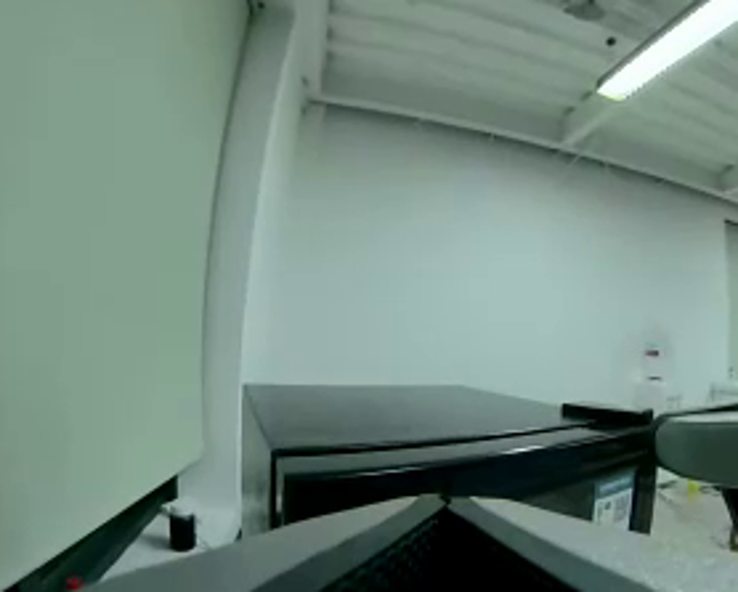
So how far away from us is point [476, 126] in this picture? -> Depth: 2.75 m.
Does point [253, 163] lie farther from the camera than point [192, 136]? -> Yes.
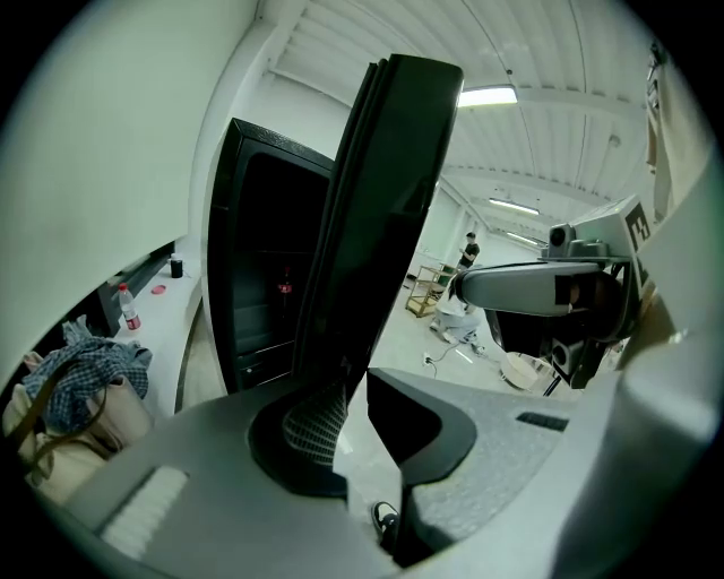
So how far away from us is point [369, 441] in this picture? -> Depth: 0.76 m.
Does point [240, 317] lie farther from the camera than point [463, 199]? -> No.
